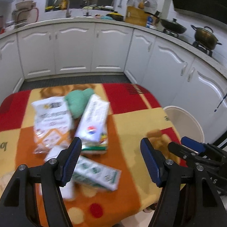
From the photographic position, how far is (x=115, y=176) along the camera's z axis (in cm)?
15.5

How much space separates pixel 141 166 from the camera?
22.1 cm

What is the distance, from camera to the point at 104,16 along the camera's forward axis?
95.2 centimetres

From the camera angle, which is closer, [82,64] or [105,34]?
[105,34]

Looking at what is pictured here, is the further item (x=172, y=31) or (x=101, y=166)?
(x=172, y=31)

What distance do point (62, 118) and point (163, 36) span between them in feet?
3.063

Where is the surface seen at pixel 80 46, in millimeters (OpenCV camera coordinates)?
(-368, -768, 1078)

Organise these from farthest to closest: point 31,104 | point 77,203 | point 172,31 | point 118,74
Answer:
point 118,74 → point 172,31 → point 31,104 → point 77,203

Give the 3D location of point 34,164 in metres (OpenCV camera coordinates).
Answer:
(-0.163, 0.109, 0.175)

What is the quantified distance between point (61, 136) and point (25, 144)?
0.366 feet

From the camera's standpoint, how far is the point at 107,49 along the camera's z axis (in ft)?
3.972

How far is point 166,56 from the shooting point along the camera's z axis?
2.436ft

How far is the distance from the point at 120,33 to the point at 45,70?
101.5cm

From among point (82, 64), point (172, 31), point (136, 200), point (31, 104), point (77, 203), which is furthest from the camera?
point (82, 64)

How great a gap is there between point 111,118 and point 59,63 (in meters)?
1.231

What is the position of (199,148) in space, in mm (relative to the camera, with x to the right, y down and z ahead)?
(169, 68, 165)

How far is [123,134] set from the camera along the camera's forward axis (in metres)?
0.270

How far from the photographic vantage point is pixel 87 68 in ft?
4.352

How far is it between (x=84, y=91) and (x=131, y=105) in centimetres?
14.8

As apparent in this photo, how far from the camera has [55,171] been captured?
0.066 m

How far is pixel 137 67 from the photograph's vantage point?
118.9 centimetres

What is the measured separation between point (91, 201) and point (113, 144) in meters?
0.136

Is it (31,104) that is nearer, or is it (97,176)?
(97,176)
